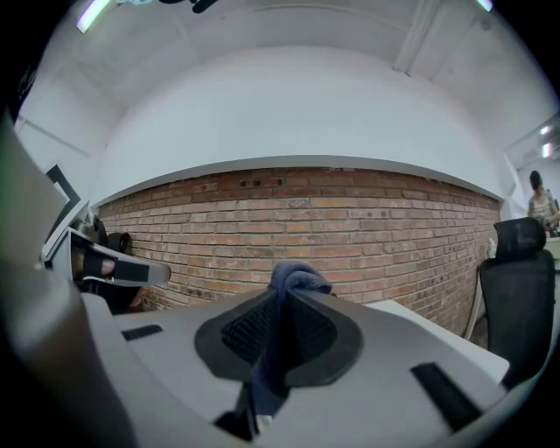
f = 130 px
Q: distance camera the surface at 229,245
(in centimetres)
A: approximately 63 centimetres
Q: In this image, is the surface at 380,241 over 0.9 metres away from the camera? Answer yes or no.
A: no
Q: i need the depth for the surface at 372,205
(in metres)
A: approximately 0.59 metres
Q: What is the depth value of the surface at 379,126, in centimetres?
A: approximately 51 centimetres
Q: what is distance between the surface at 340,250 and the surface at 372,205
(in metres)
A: approximately 0.29 metres
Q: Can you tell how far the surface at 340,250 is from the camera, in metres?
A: approximately 0.58 metres
